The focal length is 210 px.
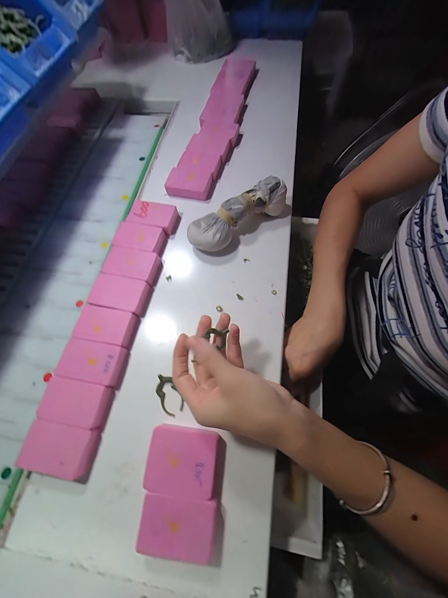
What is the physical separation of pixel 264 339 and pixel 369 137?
840mm

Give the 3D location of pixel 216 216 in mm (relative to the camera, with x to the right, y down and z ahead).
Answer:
(-11, -114, 292)

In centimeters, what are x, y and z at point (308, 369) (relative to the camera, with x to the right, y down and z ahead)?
(10.0, 8.3, 25.1)

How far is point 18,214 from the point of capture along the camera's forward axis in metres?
0.35

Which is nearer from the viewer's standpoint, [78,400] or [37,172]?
[78,400]

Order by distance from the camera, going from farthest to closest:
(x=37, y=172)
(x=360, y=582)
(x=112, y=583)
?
(x=37, y=172) > (x=360, y=582) > (x=112, y=583)

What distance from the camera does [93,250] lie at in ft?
1.06

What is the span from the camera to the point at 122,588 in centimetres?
18.7

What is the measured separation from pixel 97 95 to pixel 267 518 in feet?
2.54

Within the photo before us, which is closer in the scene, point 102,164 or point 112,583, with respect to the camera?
point 112,583

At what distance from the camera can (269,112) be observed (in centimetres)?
46.5

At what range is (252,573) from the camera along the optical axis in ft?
0.63

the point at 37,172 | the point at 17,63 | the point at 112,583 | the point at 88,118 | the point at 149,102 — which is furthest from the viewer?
the point at 149,102

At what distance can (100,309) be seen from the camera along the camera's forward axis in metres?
0.27

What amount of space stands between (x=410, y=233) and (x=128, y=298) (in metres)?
0.33

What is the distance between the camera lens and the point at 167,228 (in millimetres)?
323

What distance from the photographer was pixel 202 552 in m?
0.18

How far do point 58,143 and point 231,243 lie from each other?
39.6 cm

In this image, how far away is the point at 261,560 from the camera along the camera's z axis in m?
0.20

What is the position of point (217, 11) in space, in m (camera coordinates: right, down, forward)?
(-0.015, -0.620, 0.458)

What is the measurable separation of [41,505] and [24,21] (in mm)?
565

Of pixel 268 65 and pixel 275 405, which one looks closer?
pixel 275 405

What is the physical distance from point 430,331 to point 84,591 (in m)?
0.38
